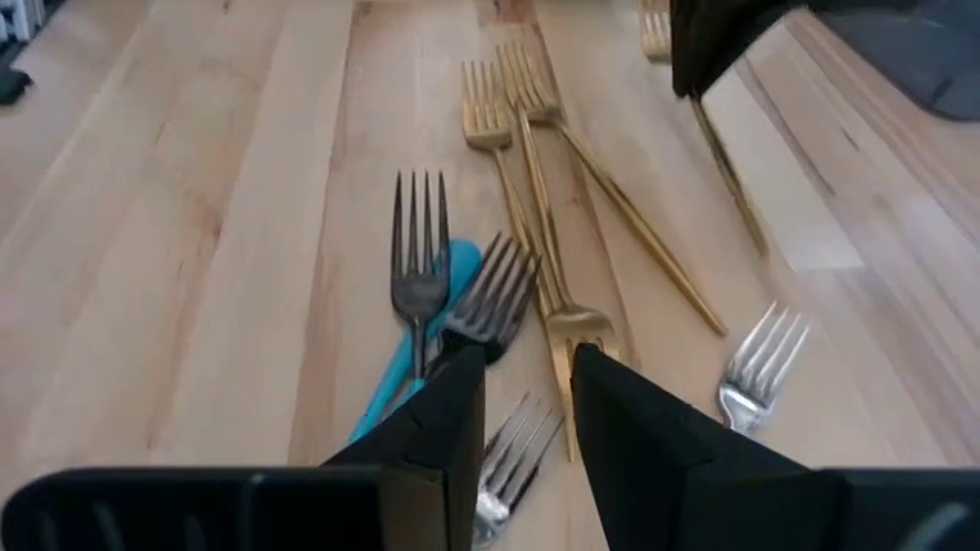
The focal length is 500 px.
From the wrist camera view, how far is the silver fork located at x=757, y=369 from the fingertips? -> 0.146 metres
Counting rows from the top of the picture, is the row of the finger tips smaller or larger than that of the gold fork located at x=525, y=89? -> Larger
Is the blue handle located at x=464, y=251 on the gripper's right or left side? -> Left
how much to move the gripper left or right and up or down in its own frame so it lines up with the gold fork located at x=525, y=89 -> Right by 0.014 metres, then up by 0.057 metres
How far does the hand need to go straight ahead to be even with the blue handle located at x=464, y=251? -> 0.125 metres
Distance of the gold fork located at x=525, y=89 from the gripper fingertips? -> 0.253 metres
